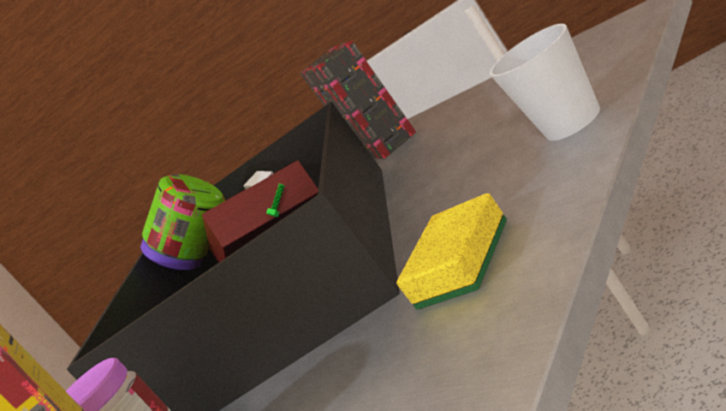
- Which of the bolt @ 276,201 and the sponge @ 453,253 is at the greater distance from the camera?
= bolt
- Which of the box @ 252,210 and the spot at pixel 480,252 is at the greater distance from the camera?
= box @ 252,210
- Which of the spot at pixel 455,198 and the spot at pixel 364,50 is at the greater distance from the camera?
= spot at pixel 364,50
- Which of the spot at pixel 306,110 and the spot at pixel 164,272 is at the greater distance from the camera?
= spot at pixel 306,110
